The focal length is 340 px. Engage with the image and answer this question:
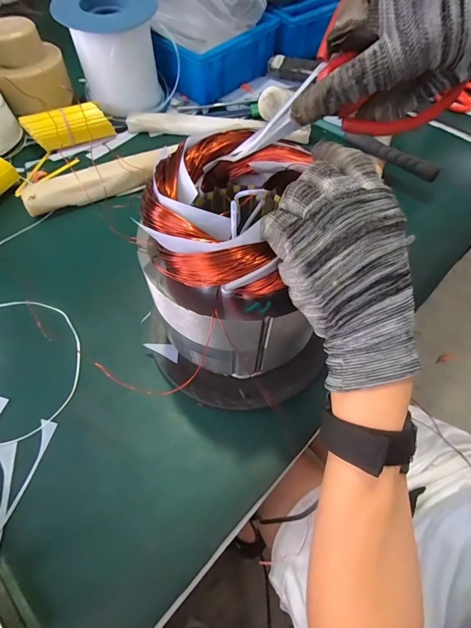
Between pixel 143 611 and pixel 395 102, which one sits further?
pixel 143 611

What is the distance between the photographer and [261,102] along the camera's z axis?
0.523m

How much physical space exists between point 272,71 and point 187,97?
16.6cm

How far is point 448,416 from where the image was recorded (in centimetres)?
103.8

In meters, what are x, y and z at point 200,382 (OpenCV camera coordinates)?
(-0.035, 0.069, 0.340)

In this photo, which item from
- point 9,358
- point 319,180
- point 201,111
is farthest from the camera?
point 201,111

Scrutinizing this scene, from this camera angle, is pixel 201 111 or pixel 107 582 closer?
pixel 107 582

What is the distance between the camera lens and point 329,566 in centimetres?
21.3

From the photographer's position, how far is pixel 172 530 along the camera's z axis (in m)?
0.299

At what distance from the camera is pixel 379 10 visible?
0.179 metres

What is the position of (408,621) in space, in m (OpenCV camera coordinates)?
(0.105, 0.187, 0.206)

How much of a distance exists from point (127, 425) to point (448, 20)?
1.207ft

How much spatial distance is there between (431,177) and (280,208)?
1.241ft

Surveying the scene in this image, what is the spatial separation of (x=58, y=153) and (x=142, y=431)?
45.5 centimetres

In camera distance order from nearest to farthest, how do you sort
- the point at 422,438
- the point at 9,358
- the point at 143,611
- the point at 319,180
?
1. the point at 319,180
2. the point at 143,611
3. the point at 9,358
4. the point at 422,438

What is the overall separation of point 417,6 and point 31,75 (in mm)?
555

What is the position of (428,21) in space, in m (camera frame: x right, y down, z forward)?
(0.094, -0.143, 0.166)

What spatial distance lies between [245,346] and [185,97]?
1.848ft

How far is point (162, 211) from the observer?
0.691 ft

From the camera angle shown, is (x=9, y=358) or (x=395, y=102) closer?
(x=395, y=102)

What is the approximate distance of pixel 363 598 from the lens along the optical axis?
0.205 m

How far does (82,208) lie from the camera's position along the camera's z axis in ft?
1.553

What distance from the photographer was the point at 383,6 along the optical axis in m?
0.177
